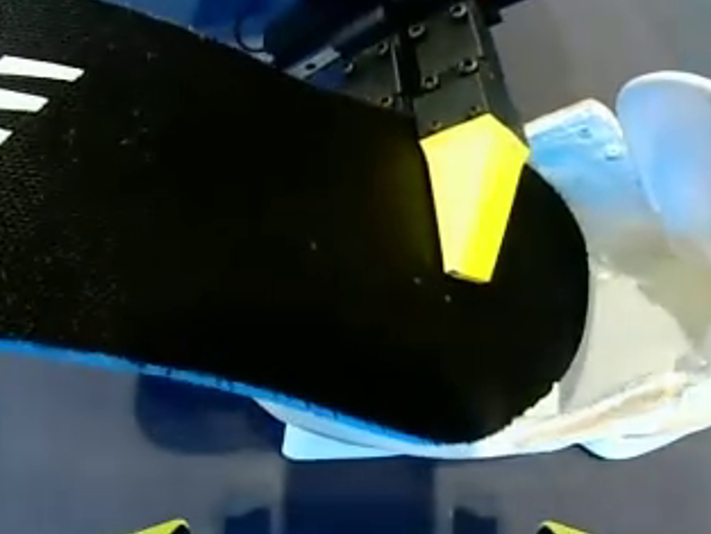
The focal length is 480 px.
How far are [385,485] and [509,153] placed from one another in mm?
155

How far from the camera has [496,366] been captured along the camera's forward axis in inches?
4.57

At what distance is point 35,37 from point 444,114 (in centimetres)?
9.0

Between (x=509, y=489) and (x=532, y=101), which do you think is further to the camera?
(x=532, y=101)

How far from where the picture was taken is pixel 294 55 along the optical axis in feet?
0.529

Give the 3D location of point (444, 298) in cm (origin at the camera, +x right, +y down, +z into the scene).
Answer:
(2.0, 0.7, 10.7)

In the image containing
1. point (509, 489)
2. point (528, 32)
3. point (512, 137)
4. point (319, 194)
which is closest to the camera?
point (319, 194)

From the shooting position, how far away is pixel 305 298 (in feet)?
0.266

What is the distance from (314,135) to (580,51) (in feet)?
0.930

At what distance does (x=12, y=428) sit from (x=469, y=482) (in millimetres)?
251

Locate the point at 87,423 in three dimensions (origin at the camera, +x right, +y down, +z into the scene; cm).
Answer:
(-14.1, 7.5, 21.1)

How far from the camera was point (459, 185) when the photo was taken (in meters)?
0.110

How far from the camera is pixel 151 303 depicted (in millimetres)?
63

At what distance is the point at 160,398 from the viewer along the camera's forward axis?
0.704 feet

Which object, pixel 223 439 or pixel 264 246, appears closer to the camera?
pixel 264 246

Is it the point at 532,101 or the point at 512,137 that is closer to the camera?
the point at 512,137

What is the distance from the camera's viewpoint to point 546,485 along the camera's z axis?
19.4 centimetres

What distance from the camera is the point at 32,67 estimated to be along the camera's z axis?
2.18 inches

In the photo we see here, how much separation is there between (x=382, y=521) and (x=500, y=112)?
0.175 meters

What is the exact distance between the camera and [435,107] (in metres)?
0.115

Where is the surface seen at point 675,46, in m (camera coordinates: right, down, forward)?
(0.249, -0.192, 0.293)

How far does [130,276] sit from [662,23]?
42.7 cm

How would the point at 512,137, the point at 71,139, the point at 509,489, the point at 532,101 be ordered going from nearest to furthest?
the point at 71,139 < the point at 512,137 < the point at 509,489 < the point at 532,101
